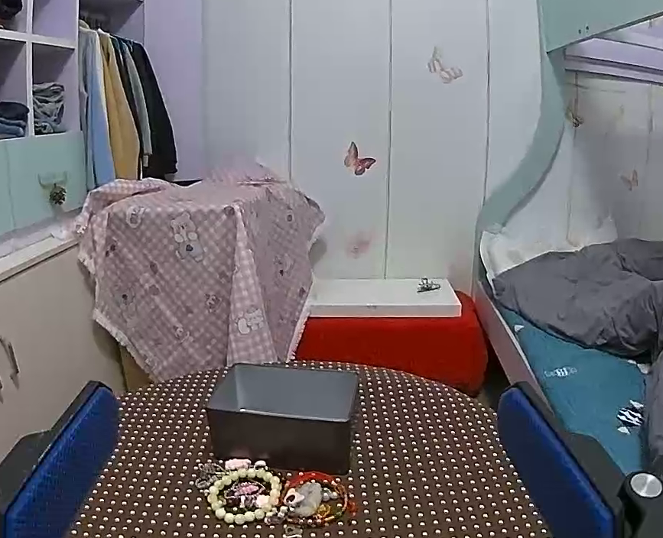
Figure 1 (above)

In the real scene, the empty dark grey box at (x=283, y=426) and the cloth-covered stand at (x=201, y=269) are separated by 0.86 metres, point to point.
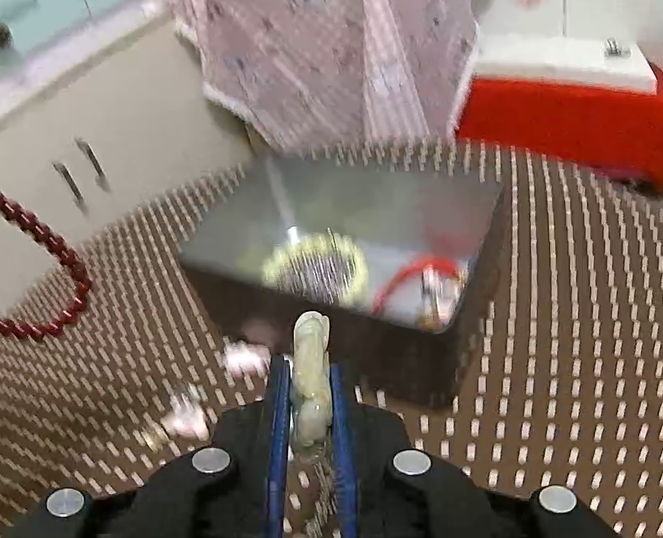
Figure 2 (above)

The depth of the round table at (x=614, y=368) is 0.20 metres.
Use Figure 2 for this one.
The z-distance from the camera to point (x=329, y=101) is 1.00 metres.
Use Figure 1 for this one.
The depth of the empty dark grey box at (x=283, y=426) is 0.43 metres.
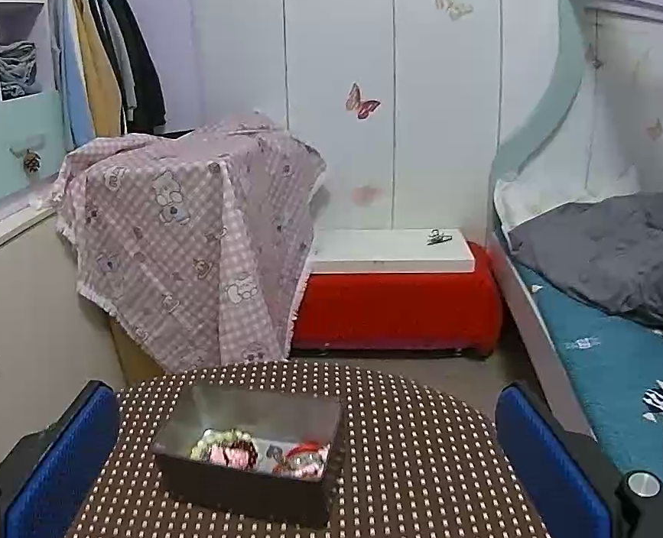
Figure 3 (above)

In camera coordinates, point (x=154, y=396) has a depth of 0.49 metres.
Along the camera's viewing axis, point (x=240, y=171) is 1.13 metres out.
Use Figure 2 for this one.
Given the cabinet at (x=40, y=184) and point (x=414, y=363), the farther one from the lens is the cabinet at (x=40, y=184).
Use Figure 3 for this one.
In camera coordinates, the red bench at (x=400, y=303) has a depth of 1.56 metres.
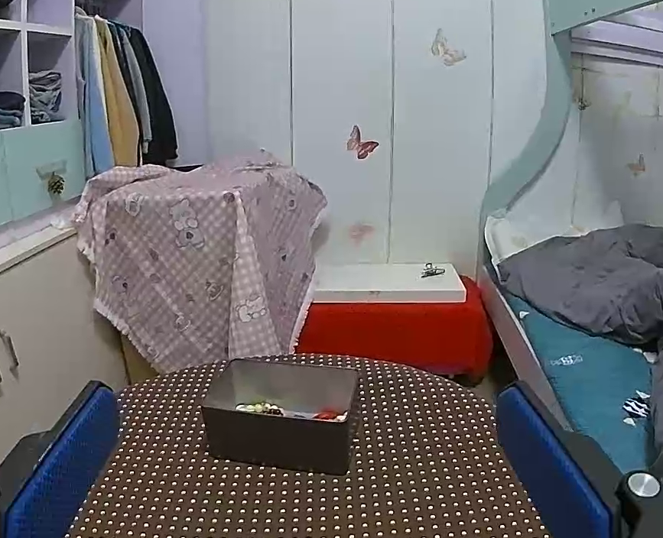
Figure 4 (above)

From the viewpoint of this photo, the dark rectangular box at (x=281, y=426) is 0.41 metres away.
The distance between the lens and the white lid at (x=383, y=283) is 1.73 metres.
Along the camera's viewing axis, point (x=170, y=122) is 1.65 metres out.
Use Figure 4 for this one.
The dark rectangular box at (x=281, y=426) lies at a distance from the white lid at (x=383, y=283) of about 1.35 metres.
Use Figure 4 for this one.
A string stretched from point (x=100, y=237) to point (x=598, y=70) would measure 1.93 metres.
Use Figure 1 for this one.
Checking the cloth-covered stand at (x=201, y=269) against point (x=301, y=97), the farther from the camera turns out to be point (x=301, y=97).
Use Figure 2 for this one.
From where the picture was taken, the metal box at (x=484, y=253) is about 0.20 metres away.
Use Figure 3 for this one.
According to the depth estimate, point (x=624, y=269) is 1.11 metres from the camera.
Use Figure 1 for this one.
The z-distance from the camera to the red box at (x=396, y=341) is 1.66 metres.
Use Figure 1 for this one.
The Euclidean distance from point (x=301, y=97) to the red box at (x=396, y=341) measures 1.01 metres.
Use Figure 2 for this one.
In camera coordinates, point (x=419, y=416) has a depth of 0.21 metres.
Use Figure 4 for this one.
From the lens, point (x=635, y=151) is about 1.68 metres away.
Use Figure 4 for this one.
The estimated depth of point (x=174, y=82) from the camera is 1.67 metres.
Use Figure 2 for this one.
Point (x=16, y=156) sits 0.67 metres from the camera.
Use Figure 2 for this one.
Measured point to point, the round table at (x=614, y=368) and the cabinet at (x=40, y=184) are 0.88 metres apart.
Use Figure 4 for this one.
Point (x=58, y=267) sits 1.07 metres from the camera.
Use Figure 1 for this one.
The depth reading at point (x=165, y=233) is 1.21 metres.
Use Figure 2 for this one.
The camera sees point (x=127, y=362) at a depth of 0.27 metres.
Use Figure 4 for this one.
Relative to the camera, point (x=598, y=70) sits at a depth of 1.60 metres.
